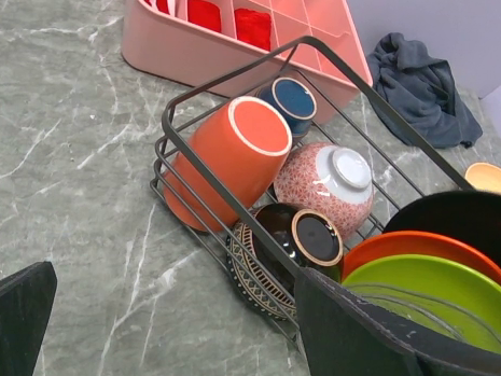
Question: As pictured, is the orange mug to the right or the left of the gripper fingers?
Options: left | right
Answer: right

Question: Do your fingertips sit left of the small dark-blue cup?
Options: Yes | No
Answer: Yes

